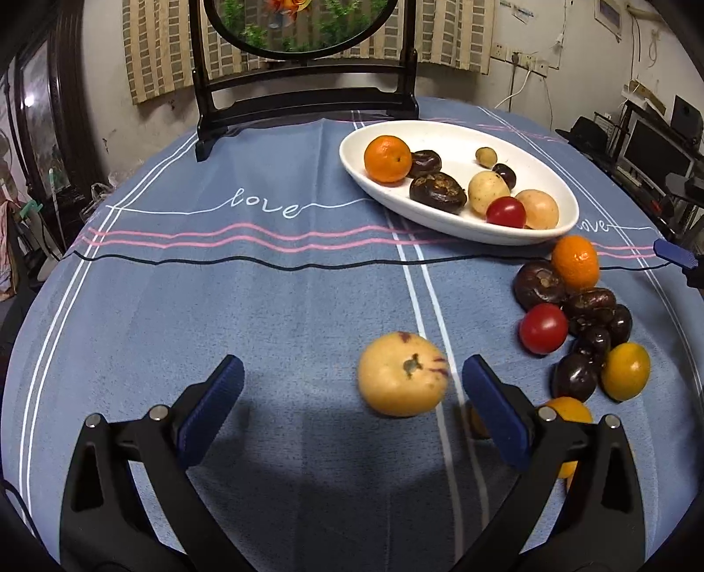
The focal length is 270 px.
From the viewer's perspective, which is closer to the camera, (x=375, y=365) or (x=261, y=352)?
(x=375, y=365)

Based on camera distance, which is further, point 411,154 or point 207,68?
point 207,68

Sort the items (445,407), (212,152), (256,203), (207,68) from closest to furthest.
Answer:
(445,407), (256,203), (212,152), (207,68)

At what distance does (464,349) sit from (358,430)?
7.5 centimetres

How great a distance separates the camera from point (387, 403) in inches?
4.08

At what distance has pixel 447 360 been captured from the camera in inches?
5.43

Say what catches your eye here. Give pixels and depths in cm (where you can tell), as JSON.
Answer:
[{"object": "pale yellow fruit", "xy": [402, 373], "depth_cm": 10.4}, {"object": "thin black cable", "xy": [264, 263]}, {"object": "white oval dish", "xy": [366, 144]}, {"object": "black stand", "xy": [303, 93], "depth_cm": 36.2}, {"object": "red tomato", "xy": [505, 212], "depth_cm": 17.0}]

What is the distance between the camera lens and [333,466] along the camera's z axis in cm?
9.9

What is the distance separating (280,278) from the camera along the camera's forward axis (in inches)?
6.76

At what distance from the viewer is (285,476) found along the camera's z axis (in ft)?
0.307

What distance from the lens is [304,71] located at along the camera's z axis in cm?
32.9

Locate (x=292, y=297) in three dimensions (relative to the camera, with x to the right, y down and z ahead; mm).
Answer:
(-36, 11, 163)

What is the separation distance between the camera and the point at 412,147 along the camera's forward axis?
30.6 cm

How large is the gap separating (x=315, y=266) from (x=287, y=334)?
0.177 ft

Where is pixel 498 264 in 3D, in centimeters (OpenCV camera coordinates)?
(11.1, -1.1, 18.3)

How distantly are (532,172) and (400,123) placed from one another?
18.3 centimetres

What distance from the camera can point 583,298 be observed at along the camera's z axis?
123mm

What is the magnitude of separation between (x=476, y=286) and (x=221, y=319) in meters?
0.167
